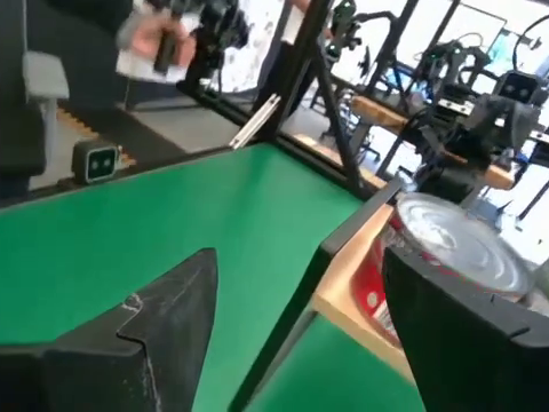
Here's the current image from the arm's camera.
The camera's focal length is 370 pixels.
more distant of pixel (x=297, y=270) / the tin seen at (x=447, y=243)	pixel (x=297, y=270)
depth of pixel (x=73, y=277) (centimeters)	37
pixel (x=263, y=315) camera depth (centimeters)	43
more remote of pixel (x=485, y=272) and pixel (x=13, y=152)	pixel (x=13, y=152)
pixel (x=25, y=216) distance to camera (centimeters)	41
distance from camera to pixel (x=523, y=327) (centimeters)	6
